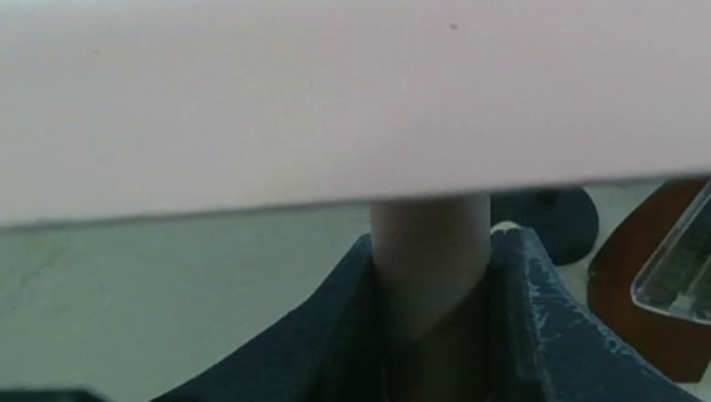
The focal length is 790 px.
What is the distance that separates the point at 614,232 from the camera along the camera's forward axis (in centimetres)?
62.2

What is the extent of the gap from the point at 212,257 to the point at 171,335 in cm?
6.8

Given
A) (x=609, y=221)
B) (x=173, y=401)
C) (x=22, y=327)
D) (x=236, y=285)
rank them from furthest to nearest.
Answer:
(x=609, y=221), (x=236, y=285), (x=22, y=327), (x=173, y=401)

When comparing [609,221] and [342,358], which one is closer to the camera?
[342,358]

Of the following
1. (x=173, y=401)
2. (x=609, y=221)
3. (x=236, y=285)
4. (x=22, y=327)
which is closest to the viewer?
(x=173, y=401)

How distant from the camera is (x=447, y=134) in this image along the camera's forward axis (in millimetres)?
81

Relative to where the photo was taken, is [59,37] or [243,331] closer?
[59,37]

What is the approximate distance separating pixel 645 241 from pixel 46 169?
0.531m

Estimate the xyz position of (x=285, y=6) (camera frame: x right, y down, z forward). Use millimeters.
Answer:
(-8, -22, 90)

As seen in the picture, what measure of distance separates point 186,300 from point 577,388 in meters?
0.511

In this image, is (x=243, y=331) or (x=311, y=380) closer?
(x=311, y=380)

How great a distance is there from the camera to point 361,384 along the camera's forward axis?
10.9cm

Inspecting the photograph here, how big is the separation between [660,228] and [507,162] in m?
0.506

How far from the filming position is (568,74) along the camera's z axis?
0.082 m

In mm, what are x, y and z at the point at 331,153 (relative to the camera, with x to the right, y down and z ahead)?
(-2, -5, 84)

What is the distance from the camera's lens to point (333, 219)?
25.55 inches

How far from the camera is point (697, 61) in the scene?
0.079 meters

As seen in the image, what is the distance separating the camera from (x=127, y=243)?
1.963 feet

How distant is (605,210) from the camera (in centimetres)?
71.0

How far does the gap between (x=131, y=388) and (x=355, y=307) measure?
0.444 meters

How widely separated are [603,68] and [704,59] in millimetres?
11

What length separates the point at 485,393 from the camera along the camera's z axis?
12.8cm

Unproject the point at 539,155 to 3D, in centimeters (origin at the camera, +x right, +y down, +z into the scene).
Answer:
(1.9, -0.5, 8.0)
